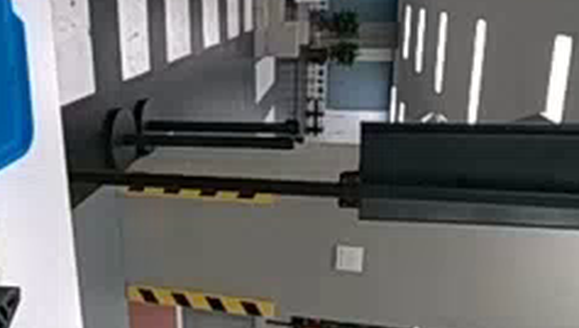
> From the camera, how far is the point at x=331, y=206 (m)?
2.56 m
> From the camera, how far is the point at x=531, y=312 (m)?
2.62 m
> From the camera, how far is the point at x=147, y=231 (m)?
2.69 m
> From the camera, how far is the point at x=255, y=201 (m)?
2.59 m
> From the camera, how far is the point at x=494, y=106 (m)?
5.73 m
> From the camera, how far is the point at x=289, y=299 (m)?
2.72 m
